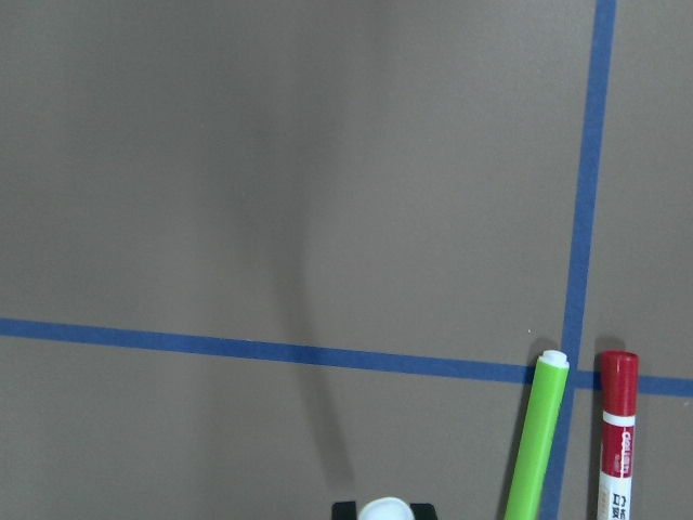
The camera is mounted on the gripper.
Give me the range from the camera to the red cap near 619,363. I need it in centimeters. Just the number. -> 25.6
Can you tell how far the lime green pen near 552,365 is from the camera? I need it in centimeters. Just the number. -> 25.8
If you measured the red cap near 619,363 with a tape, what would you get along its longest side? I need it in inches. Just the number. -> 1.3
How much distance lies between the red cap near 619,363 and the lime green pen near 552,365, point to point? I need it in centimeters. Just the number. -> 3.4
